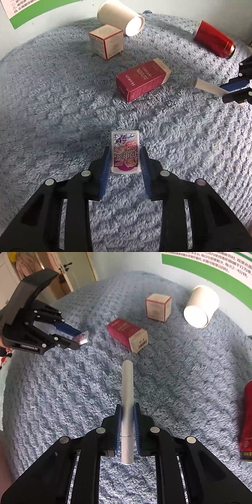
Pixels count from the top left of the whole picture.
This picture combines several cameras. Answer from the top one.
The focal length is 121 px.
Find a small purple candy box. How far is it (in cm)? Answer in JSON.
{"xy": [125, 146], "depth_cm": 11.6}
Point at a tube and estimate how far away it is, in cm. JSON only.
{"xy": [205, 86], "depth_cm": 13.0}
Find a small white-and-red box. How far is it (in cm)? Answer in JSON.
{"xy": [106, 42], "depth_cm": 14.5}
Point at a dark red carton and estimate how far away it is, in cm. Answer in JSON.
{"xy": [142, 80], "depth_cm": 13.6}
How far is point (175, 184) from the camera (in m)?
0.066
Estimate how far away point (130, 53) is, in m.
0.184
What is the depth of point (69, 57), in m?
0.180
